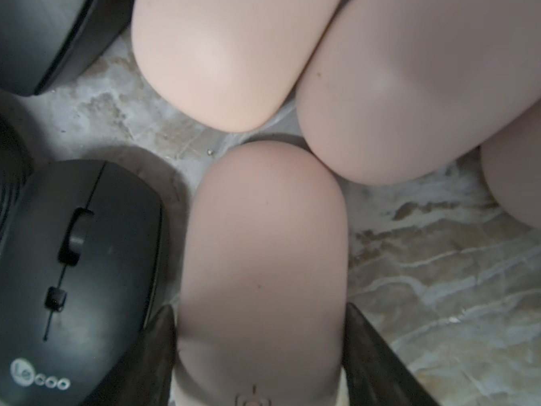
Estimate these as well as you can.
Question: From the tips of the fingers, how far is it to the black mouse at (71, 272)?
A: 65mm
B: 32mm
Answer: A

